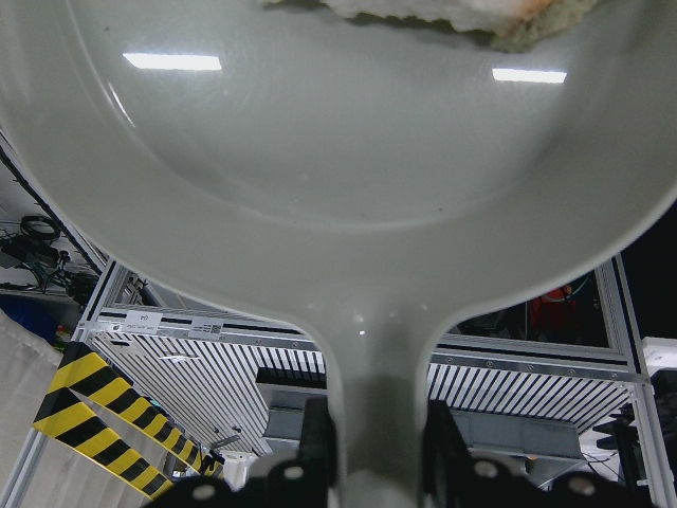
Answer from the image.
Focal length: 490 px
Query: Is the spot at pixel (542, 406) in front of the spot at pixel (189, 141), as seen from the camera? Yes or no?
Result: no
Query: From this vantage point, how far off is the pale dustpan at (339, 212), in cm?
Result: 19.0 centimetres
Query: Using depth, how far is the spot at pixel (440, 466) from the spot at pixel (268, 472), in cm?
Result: 4.5 centimetres
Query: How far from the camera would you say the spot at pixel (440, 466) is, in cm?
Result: 12.8 centimetres
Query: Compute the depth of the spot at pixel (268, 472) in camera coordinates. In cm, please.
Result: 11.4 centimetres
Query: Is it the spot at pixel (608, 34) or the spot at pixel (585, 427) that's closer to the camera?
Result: the spot at pixel (608, 34)
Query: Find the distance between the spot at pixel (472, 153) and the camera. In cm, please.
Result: 18.6 centimetres
